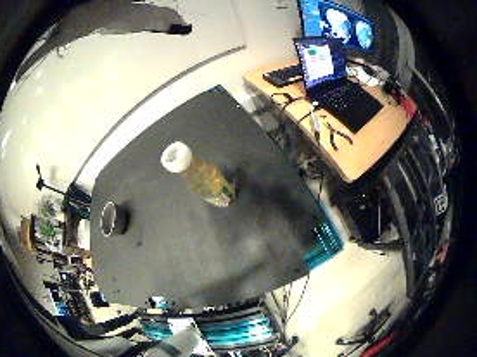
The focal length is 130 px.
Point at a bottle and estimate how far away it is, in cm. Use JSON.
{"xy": [203, 176], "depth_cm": 21.3}
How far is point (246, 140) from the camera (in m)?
0.421
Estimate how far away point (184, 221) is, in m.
0.377
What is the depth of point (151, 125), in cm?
74.4
